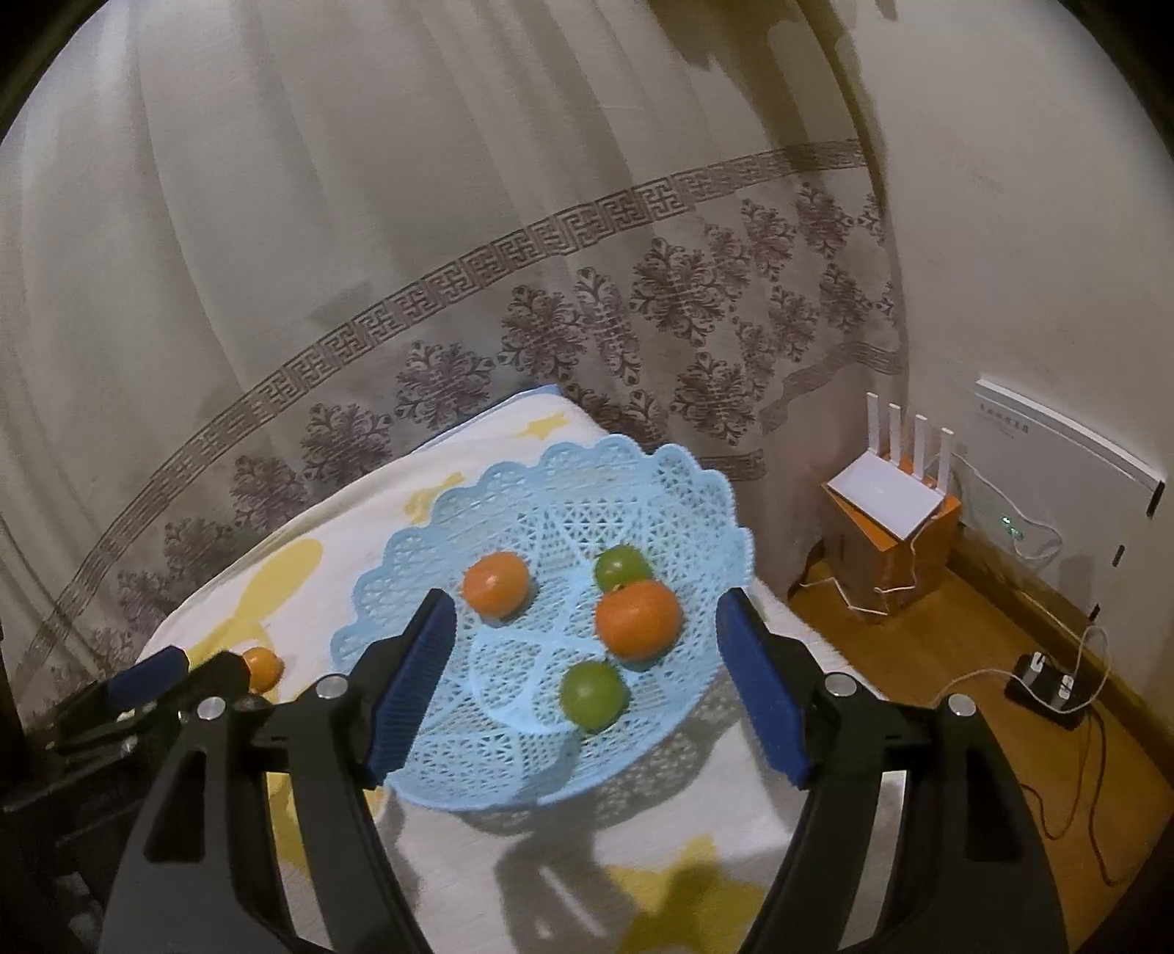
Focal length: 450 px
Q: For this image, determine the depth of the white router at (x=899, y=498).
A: 71.2 centimetres
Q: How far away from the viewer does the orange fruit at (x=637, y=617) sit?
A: 18.5 centimetres
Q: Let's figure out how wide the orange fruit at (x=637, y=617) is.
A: 3.8 centimetres
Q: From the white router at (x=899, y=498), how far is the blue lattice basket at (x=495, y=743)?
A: 84.1 centimetres
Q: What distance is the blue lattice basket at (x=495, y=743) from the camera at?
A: 18.2 centimetres
